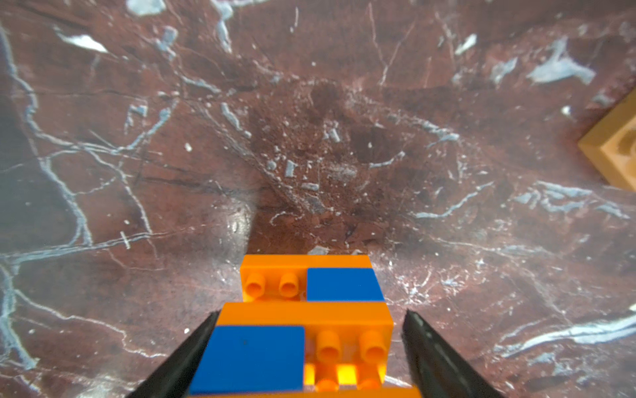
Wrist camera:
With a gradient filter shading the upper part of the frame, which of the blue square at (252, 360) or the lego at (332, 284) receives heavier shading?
the lego
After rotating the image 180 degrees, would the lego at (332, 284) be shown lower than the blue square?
yes
